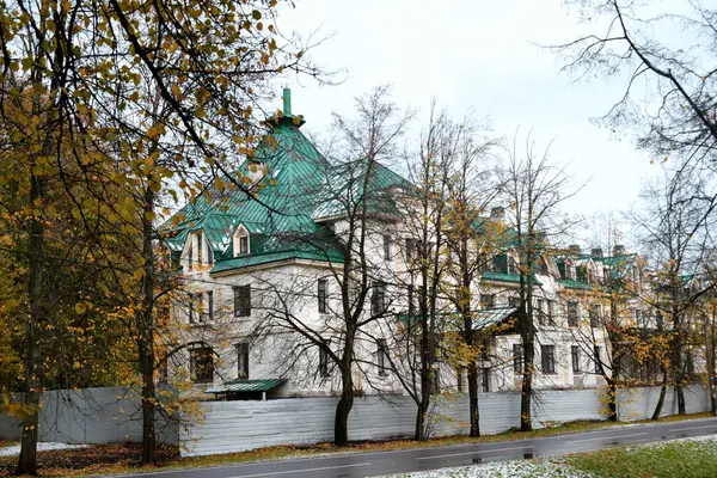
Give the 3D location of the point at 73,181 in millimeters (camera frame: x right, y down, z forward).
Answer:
(-2687, -546, 7711)

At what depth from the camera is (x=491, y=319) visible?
3419 centimetres

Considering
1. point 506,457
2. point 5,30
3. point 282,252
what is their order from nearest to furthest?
point 5,30
point 506,457
point 282,252

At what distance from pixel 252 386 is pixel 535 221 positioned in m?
15.3

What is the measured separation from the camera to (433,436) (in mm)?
34281

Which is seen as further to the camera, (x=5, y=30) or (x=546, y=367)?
(x=546, y=367)

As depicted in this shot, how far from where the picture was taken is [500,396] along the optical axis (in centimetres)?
3856

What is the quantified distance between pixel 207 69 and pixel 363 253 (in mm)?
21137

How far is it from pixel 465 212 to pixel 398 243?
9.34 ft

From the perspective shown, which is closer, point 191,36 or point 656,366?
point 191,36

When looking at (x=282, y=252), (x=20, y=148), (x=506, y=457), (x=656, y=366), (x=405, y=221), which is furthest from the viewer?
(x=656, y=366)

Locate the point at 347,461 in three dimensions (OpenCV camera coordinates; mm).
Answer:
(-318, 6236, 22891)

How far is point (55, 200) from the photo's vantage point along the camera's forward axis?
602 inches

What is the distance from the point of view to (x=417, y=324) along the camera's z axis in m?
30.9

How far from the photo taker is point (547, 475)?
53.7 ft

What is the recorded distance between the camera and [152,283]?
15086 mm

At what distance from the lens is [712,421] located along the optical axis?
4241 centimetres

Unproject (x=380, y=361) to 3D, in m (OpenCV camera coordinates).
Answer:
(1.09, 6.02, 40.22)

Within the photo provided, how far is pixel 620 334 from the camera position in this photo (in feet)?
139

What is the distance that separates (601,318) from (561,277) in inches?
117

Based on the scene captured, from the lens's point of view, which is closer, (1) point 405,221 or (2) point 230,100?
(2) point 230,100

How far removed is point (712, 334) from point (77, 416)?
35051 millimetres

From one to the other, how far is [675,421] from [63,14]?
141 ft
